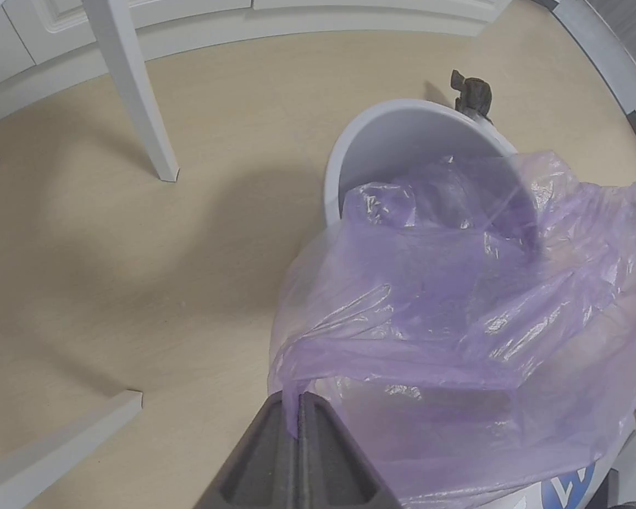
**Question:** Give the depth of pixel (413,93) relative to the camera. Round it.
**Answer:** Pixel (413,93) sits about 23 inches away.

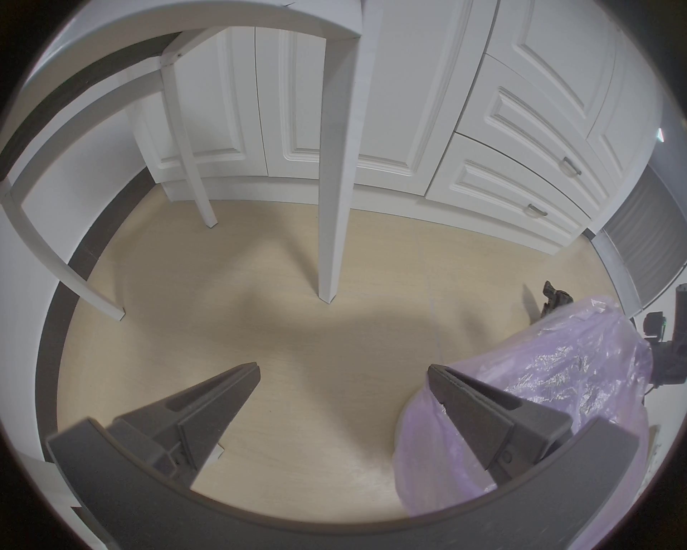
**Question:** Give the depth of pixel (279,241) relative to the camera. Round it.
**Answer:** Pixel (279,241) sits about 16 inches away.

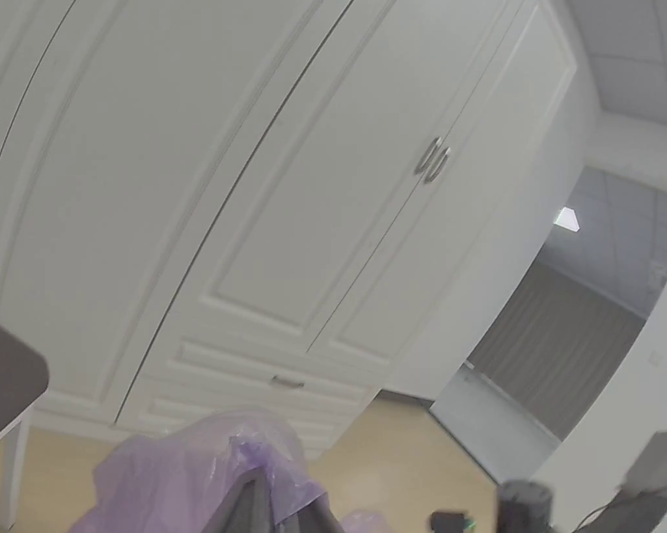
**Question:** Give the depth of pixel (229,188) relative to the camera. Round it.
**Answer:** Pixel (229,188) sits about 24 inches away.

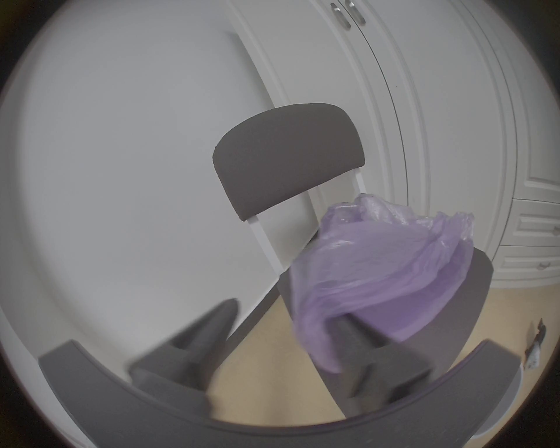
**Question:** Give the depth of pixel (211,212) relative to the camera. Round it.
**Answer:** Pixel (211,212) sits about 22 inches away.

